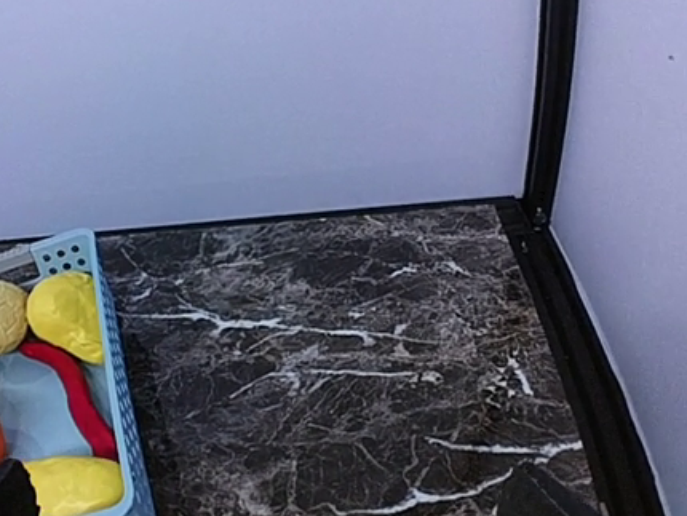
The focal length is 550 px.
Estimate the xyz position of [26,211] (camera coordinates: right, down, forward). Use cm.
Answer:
(-39.3, -5.4, 59.9)

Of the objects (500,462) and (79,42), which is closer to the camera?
(500,462)

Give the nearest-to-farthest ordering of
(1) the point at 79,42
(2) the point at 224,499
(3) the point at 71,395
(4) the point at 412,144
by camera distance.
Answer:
(2) the point at 224,499 < (3) the point at 71,395 < (1) the point at 79,42 < (4) the point at 412,144

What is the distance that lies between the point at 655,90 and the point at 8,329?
555 mm

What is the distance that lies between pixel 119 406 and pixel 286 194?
0.329m

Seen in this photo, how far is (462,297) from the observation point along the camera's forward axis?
1.593ft

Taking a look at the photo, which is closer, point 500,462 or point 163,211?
point 500,462

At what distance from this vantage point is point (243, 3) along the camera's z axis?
1.533ft

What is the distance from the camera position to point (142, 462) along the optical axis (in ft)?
1.187

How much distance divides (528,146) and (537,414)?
312mm

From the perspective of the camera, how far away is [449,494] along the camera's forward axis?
0.347m

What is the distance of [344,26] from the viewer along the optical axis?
489 mm

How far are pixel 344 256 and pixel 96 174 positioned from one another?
298 millimetres

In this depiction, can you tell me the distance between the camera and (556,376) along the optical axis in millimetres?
412

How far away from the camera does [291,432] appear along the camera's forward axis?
1.288 ft

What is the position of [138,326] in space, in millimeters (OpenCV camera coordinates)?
(-189, 66, 481)

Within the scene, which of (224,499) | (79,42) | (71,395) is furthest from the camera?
(79,42)

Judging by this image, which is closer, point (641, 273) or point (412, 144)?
point (641, 273)

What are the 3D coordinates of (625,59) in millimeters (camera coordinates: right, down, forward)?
(234, -154, 387)

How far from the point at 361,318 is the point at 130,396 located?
208 millimetres

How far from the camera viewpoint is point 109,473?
303 mm

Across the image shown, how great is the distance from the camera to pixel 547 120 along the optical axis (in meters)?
0.535

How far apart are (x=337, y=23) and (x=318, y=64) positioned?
0.047 meters
